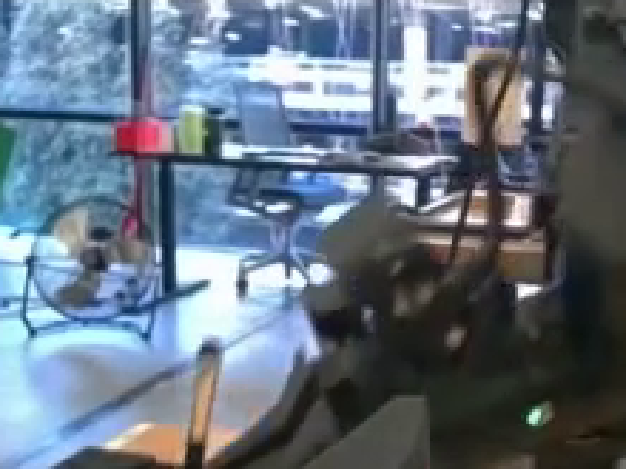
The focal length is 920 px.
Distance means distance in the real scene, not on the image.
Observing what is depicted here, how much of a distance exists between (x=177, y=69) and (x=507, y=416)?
4.60m

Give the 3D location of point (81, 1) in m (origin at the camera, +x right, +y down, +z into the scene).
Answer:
(-1.118, -1.156, 4.941)

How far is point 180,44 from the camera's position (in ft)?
15.66

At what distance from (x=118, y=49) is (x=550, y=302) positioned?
4794 millimetres

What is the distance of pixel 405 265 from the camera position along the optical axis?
12.37 inches

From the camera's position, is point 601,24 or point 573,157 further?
point 601,24

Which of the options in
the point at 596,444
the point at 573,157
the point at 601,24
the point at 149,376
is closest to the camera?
the point at 573,157

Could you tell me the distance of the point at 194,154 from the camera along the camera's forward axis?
4.27 metres

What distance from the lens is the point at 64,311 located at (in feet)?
14.10

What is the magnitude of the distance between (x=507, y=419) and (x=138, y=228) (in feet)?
13.80

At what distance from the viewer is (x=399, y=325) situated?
32.0cm

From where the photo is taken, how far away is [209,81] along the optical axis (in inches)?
186.17

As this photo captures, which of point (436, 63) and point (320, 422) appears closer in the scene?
point (320, 422)

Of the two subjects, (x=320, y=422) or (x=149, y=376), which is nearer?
(x=320, y=422)

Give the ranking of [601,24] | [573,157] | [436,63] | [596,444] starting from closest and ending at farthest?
[573,157] → [601,24] → [596,444] → [436,63]

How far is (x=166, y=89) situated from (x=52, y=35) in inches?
26.55

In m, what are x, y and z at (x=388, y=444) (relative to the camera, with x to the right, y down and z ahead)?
(0.008, 0.021, 0.090)

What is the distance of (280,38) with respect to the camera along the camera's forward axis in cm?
459.1

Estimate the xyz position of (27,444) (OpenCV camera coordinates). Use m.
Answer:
(-0.865, 0.657, 3.022)

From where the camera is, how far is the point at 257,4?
4618 millimetres

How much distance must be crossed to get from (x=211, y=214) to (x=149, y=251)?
0.34 meters

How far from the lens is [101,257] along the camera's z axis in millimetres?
4338

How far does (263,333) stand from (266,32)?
59.67 inches
